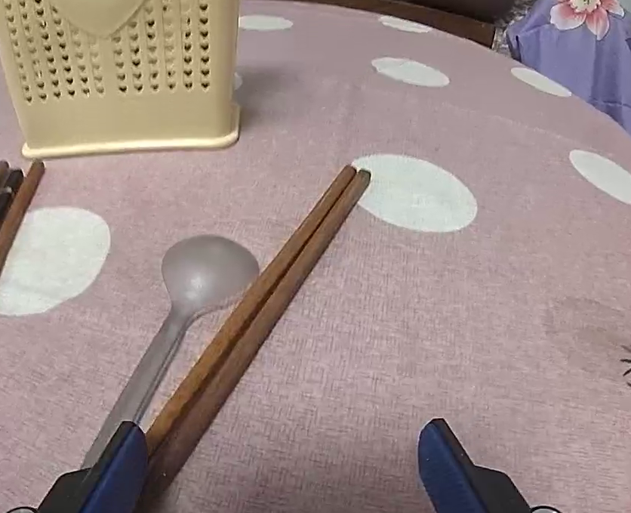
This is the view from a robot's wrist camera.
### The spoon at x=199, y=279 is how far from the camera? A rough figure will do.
18cm.

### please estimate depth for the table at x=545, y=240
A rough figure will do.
22cm.

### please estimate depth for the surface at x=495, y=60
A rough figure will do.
47cm.

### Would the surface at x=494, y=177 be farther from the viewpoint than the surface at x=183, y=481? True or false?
True.

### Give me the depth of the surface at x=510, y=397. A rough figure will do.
15cm.

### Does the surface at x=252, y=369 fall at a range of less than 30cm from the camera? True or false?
True.

